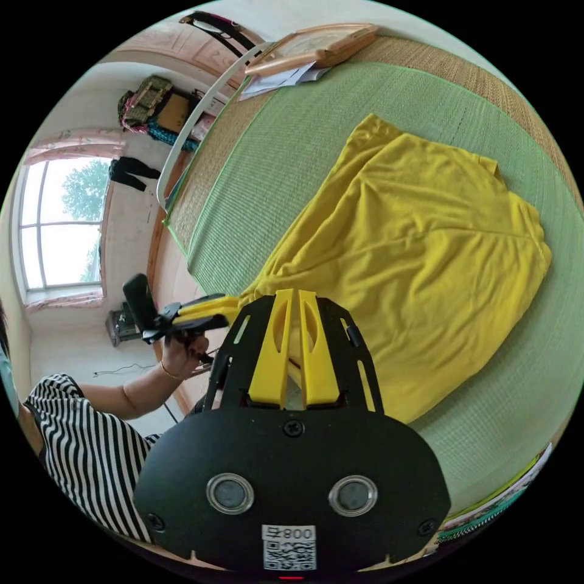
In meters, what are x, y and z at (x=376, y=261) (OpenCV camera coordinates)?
(0.106, -0.048, 0.208)

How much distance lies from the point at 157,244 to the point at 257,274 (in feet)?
10.987

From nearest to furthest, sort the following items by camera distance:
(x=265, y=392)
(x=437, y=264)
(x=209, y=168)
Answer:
1. (x=265, y=392)
2. (x=437, y=264)
3. (x=209, y=168)

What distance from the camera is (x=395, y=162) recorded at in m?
0.171

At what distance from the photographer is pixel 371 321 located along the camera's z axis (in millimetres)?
218

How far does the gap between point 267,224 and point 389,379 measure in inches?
13.62

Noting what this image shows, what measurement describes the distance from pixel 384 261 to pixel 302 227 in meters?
0.128

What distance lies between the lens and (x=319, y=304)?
0.350 feet

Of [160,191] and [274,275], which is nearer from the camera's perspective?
[274,275]

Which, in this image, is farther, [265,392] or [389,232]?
[389,232]

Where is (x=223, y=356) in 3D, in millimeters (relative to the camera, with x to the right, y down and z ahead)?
(-34, 27, 74)

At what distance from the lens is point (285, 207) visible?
0.993 feet

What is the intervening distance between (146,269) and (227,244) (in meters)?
3.513

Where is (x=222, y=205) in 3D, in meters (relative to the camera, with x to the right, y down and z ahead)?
(-0.198, -0.251, 0.405)

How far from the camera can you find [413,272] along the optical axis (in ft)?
0.608

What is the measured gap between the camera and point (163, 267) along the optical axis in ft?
7.670

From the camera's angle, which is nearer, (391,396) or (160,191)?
(391,396)

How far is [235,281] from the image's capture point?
38.5 centimetres

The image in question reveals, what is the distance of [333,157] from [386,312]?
275 mm

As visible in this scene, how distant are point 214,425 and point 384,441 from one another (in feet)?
0.181

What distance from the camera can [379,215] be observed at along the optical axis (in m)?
0.195

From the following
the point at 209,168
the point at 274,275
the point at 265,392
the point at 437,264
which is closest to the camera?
the point at 265,392

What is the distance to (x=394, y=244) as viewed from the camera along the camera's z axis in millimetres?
192
